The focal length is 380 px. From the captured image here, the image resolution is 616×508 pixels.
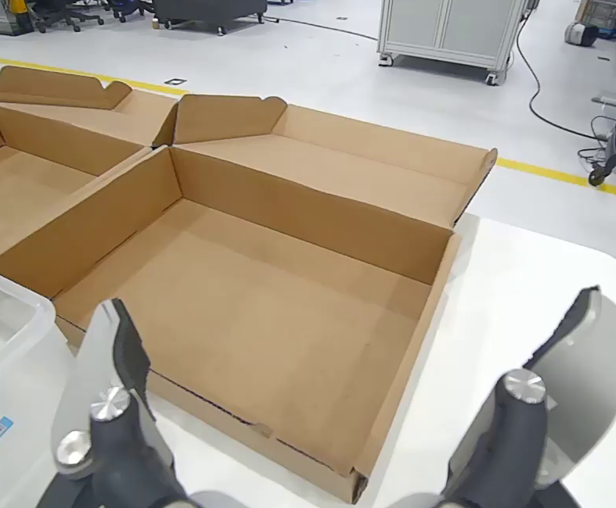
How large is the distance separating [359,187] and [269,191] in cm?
9.4

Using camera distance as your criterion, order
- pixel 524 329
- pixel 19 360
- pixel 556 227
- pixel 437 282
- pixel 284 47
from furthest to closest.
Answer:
pixel 284 47 > pixel 556 227 > pixel 524 329 > pixel 437 282 > pixel 19 360

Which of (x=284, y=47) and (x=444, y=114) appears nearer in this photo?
(x=444, y=114)

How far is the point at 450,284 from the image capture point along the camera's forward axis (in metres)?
0.37

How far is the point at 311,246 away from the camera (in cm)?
40.7

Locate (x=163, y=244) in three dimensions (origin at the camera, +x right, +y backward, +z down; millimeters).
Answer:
(-157, -411, -10)

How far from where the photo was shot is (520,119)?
7.061 ft

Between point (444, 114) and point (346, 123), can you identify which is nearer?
point (346, 123)

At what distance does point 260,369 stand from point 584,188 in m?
1.89

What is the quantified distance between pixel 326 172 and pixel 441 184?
0.16m

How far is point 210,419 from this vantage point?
0.26 metres

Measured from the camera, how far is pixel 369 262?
38.6 centimetres

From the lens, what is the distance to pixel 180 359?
310 millimetres

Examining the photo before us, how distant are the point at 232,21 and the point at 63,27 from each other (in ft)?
5.69

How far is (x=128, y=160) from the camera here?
16.04 inches

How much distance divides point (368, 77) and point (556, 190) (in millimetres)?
1662

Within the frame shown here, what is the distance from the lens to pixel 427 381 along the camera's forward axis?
0.955 ft

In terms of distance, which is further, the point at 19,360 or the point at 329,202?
the point at 329,202

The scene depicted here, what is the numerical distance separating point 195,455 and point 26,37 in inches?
189.18

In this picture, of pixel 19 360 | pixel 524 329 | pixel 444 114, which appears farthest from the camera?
pixel 444 114

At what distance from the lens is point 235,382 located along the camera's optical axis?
0.29m

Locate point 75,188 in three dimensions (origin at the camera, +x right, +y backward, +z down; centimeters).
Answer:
(-29.5, -48.8, -8.2)

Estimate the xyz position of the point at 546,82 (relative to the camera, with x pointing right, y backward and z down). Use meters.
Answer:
(1.745, -2.628, -1.275)
